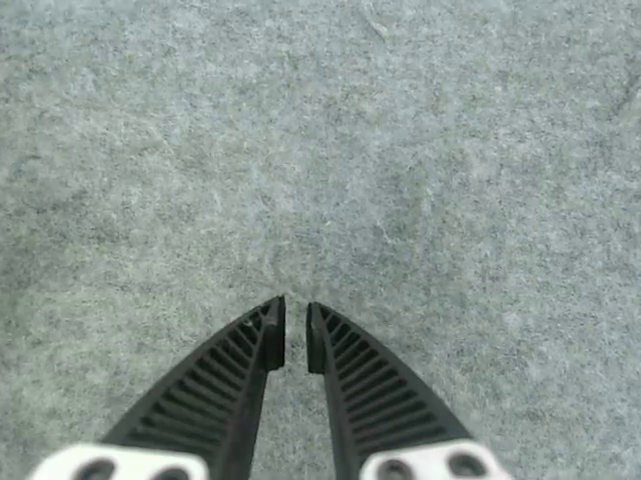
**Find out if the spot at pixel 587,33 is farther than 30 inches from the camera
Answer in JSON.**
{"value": false}

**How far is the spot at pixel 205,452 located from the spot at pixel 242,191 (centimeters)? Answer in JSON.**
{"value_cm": 15.6}

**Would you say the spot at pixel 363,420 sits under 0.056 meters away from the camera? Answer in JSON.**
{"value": false}

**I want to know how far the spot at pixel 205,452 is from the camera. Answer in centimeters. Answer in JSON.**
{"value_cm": 7.9}

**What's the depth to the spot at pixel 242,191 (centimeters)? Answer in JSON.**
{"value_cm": 22.1}

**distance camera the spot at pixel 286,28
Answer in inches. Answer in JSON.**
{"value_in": 10.1}

